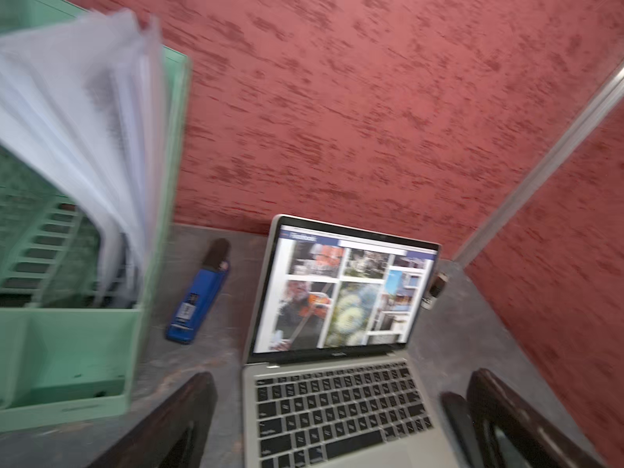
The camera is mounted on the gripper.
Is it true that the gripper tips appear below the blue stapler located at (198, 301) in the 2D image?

yes

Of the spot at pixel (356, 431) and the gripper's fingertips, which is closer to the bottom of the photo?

the spot at pixel (356, 431)

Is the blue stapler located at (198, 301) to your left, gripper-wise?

yes

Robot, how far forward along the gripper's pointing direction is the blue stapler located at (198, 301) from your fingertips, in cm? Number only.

22.5

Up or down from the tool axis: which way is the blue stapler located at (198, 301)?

down

